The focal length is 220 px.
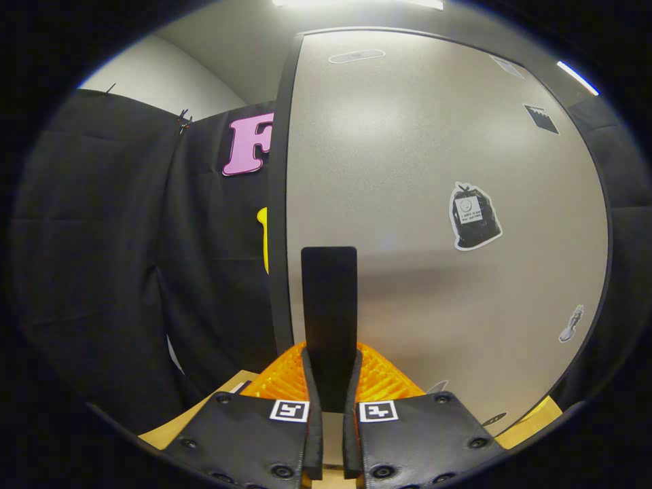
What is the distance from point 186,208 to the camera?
0.740m

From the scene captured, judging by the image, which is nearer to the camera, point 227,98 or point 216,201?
point 216,201

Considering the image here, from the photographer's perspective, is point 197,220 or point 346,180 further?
point 197,220

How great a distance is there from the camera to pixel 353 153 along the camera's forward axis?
0.479ft

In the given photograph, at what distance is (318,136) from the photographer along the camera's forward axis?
0.153 meters

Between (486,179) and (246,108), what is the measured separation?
1003 millimetres

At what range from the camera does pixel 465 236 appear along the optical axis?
130 mm

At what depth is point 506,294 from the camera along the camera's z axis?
124 millimetres

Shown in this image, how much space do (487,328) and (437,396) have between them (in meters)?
0.115

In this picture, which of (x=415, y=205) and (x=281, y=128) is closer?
(x=415, y=205)

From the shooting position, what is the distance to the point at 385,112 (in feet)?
0.465

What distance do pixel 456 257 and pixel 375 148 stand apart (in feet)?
0.349

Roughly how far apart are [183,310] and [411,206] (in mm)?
895

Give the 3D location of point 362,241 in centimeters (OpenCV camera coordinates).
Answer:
(2.4, -0.2, 14.3)

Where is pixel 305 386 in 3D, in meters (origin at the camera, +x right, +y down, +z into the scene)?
(-0.011, 0.077, 0.084)

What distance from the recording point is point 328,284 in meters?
0.116

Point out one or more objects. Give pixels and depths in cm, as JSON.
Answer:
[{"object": "grey cabinet door", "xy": [440, 204], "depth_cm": 13.7}]

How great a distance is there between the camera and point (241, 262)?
2.300ft
